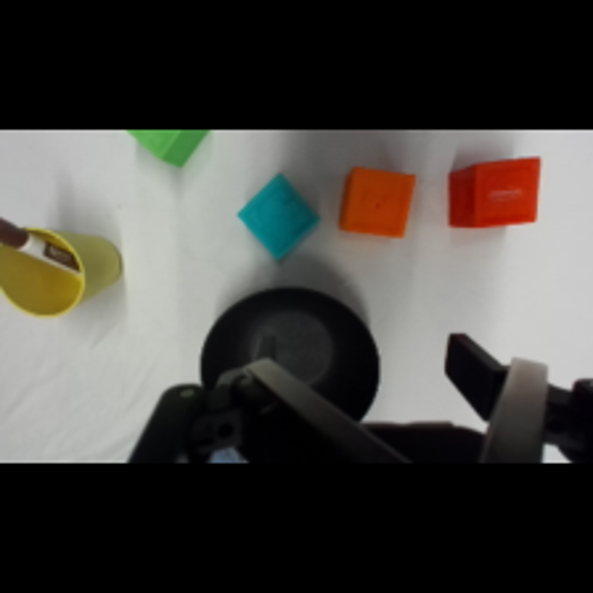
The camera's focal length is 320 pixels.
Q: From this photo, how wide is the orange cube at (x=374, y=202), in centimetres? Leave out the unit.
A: 5.9
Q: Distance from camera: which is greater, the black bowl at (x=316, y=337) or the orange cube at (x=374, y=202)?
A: black bowl
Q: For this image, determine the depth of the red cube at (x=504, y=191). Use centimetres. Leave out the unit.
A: 28.0
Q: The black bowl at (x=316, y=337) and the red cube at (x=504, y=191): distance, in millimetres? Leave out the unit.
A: 225
